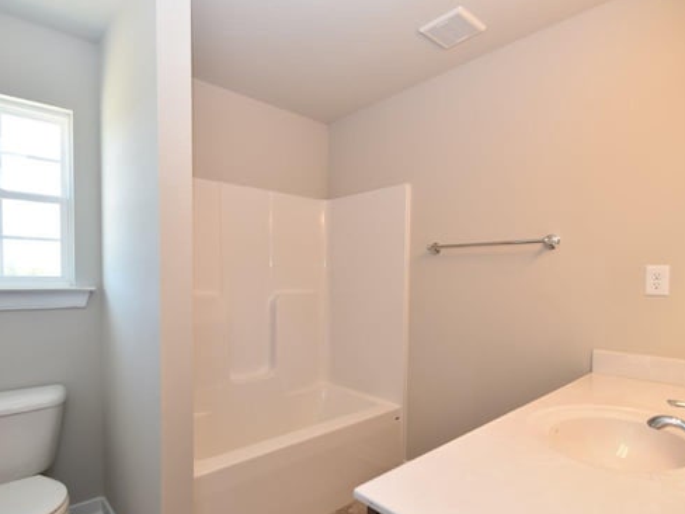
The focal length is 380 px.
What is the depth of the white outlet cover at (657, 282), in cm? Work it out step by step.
Edges: (657, 264), (657, 296)
Actual span ≈ 12.2 cm
Span in pixels = 296 − 264 = 32 px
Distance from the camera = focal length × actual span ÷ span in pixels = 380 × 12.2 ÷ 32 = 144.9 cm
